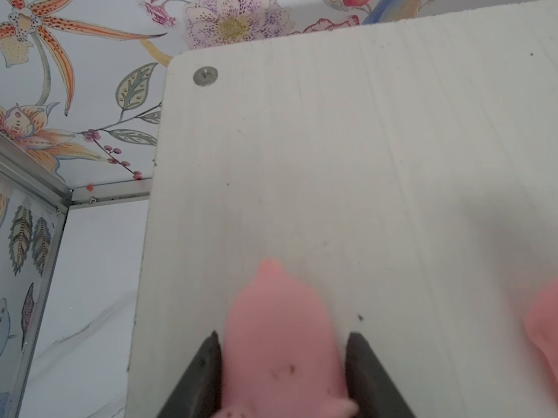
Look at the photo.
Find: distance between gripper tips and the pink pig at 287,410. Use m. Digits only.
Answer: 0.025
